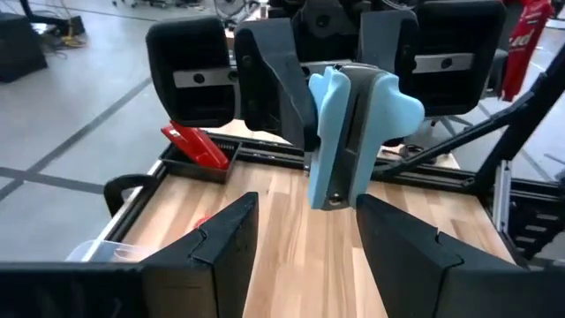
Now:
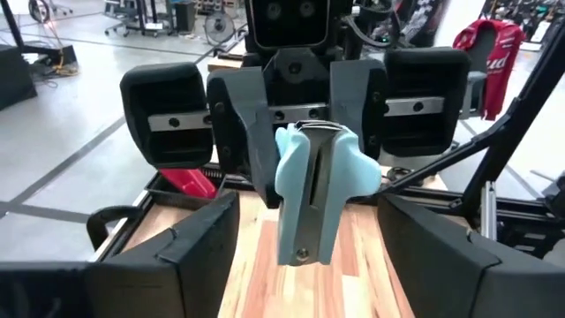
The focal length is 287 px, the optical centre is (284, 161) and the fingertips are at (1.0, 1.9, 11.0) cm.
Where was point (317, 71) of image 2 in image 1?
[344, 24]
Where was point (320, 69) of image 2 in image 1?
[346, 23]
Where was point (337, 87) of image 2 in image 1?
[368, 39]
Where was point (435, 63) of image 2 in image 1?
[469, 14]
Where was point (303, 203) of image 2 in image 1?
[339, 145]
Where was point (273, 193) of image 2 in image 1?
[312, 134]
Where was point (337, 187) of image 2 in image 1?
[374, 130]
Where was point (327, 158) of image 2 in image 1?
[364, 101]
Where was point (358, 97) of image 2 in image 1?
[390, 48]
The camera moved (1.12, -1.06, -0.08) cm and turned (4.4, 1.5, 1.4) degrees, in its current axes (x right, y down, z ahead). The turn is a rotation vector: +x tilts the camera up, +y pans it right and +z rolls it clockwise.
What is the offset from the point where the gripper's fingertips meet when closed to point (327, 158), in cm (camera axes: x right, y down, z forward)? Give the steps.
Same point in image 1: (364, 101)
Lens distortion: small
With the camera's turn undone = (364, 101) rotated by (-4.4, -1.5, -1.4) degrees = (354, 122)
Parallax in y = 122 - 158 = -36 px
Pixels from centre = 122 - 161 = -39 px
Depth = (focal length · move down - pixels from centre · move ahead) / parallax = (287 · (-1.06) - (-39) · (-0.08)) / (-36) = (-304.22 - 3.12) / (-36) = -307.34 / (-36) = 8.5 cm
Right of the camera = (x - centre x) · depth / focal length = (327 - 284) · 8.5 / 287 = 1.3 cm
Down from the camera = (y - centre y) · depth / focal length = (158 - 161) · 8.5 / 287 = -0.1 cm
Offset = (right, down, depth) - fingertips = (1.3, -0.1, 8.5) - (1.0, 1.9, 11.0) = (0.3, -2.0, -2.5) cm
Is that point where the fingertips would close? no
